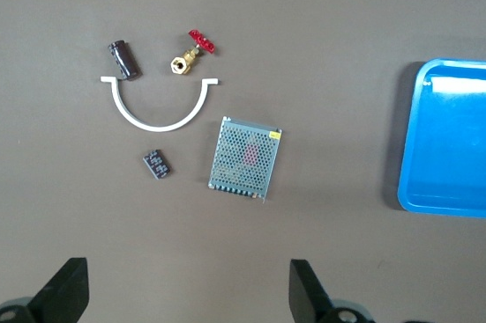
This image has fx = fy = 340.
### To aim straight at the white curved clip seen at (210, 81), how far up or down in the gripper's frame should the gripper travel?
13.9 cm up

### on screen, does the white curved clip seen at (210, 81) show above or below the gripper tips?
above

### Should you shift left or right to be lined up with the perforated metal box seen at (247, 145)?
right

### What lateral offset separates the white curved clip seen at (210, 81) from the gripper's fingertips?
1.0 cm to the right

